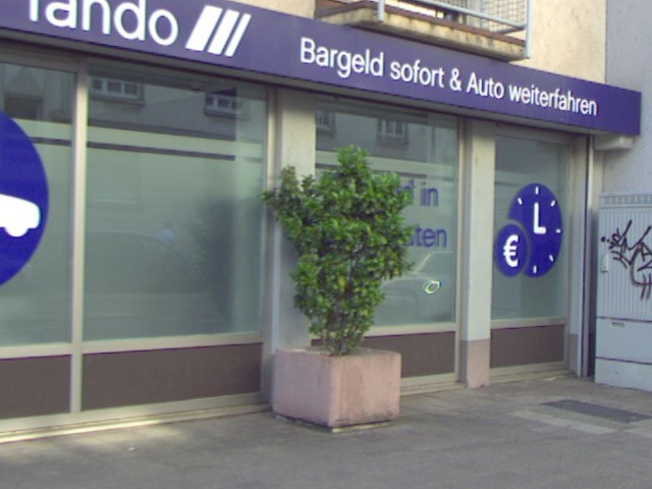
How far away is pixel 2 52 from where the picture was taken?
20.0 ft

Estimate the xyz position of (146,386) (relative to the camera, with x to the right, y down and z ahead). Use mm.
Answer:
(-1269, 965, 6842)

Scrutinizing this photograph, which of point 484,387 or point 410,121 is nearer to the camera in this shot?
point 484,387

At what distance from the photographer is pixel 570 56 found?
9989 millimetres

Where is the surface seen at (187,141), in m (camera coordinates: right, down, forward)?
(-1.01, -0.72, 7.07)

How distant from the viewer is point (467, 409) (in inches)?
304

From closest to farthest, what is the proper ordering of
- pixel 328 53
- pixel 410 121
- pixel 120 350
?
pixel 120 350 < pixel 328 53 < pixel 410 121

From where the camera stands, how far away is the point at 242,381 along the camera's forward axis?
7389 mm

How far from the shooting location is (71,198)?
6.42 metres

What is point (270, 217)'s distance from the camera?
7542 millimetres

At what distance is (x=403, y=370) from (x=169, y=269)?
1.86 m

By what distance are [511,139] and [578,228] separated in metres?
1.32

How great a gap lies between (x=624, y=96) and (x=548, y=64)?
3.85ft

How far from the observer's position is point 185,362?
23.1 feet

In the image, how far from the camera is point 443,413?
7.50 metres

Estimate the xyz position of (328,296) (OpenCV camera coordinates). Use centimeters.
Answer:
(2, 36, 704)

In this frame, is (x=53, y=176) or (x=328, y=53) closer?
(x=53, y=176)

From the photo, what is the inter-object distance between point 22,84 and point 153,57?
2.28 m

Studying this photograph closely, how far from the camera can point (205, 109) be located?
8164mm

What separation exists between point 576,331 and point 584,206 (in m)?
1.25

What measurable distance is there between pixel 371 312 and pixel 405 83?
6.25 feet

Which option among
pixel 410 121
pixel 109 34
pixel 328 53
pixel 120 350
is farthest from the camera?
pixel 410 121
